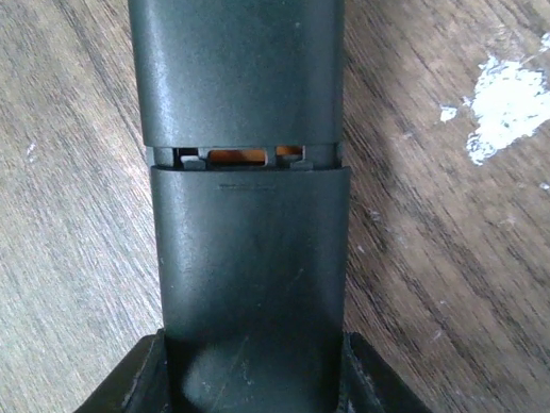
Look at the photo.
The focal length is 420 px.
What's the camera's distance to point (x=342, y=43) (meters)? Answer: approximately 0.077 m
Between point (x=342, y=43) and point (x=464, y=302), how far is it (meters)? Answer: approximately 0.060 m
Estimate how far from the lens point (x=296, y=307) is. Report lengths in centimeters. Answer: approximately 8.2 cm
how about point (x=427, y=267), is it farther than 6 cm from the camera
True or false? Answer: true
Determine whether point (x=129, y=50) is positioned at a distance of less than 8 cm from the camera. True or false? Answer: false
